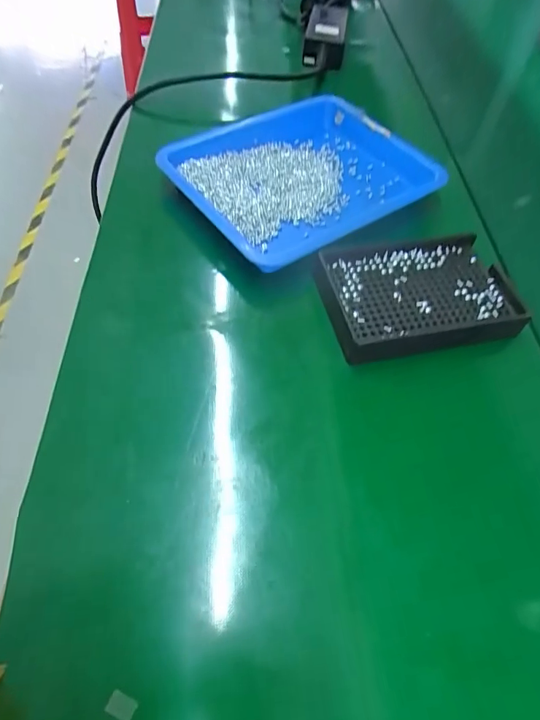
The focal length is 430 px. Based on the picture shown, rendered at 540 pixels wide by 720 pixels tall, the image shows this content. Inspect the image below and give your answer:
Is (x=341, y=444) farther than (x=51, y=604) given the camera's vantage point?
Yes

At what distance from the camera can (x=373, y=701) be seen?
203mm

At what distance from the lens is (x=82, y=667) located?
0.200 meters

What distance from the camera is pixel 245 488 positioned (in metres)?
0.251

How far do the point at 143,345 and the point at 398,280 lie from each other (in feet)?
0.646

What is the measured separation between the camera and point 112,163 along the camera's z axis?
613mm

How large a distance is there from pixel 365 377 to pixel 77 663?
8.91 inches

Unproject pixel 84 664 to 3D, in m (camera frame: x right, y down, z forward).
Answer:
(-0.086, 0.141, 0.201)

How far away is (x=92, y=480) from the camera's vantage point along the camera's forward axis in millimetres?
246

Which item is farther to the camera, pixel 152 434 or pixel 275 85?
pixel 275 85

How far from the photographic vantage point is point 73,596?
8.46 inches

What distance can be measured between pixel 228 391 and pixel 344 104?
0.371 m

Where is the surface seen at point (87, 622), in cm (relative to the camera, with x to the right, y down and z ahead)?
(-8.8, 12.7, 21.0)

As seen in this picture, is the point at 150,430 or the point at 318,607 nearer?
the point at 318,607

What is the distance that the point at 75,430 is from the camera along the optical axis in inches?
10.22

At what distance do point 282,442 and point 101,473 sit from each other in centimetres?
10.8

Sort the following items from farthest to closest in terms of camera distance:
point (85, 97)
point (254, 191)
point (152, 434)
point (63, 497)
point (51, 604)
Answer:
point (85, 97) > point (254, 191) > point (152, 434) > point (63, 497) > point (51, 604)

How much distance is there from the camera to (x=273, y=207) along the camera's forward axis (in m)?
0.380

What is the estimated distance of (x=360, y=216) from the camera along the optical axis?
0.392 m

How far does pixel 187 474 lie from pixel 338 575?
0.099 metres

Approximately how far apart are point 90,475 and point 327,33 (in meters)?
0.614

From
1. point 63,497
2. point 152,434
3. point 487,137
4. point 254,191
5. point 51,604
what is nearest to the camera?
point 51,604

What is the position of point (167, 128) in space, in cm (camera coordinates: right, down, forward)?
(-12.7, -28.8, 53.7)
